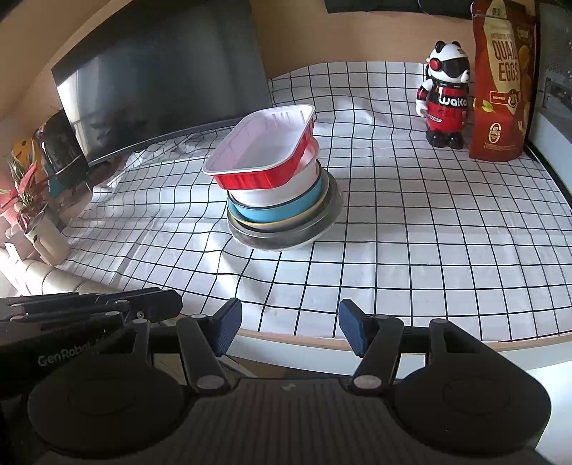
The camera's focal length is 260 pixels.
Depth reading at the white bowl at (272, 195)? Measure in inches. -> Close to 12.8 inches.
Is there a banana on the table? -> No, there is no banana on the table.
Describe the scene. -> A black gripper faces a table covered with a white cloth with a dark grid pattern. A stack of dishes topped by a red-sided tray sits on the table in front of a large dark screen. A panda-like figure in red and black and a tall brown bag stand at the back right.
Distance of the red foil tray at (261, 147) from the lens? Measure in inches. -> 15.1 inches from the camera.
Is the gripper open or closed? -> It is open.
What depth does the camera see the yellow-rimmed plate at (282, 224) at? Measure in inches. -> Approximately 14.0 inches.
